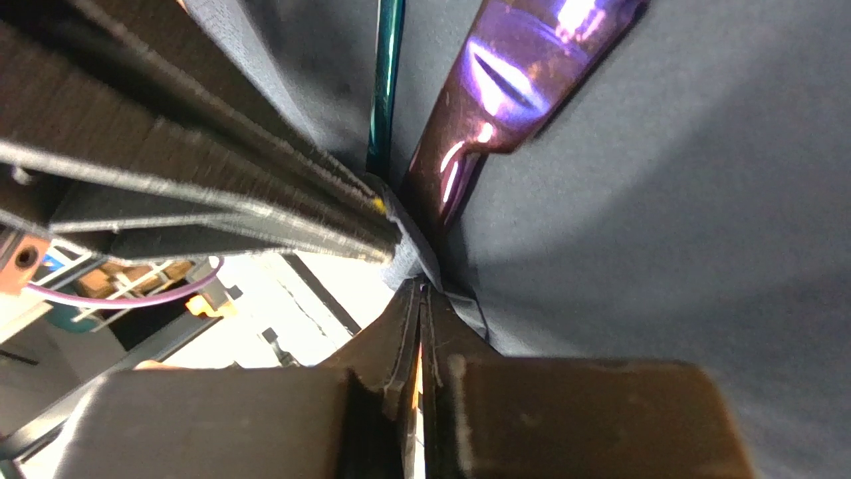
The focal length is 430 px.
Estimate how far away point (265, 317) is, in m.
0.717
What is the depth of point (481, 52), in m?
0.070
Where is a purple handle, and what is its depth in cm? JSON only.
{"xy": [539, 40], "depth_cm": 6.1}
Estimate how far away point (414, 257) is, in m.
0.133
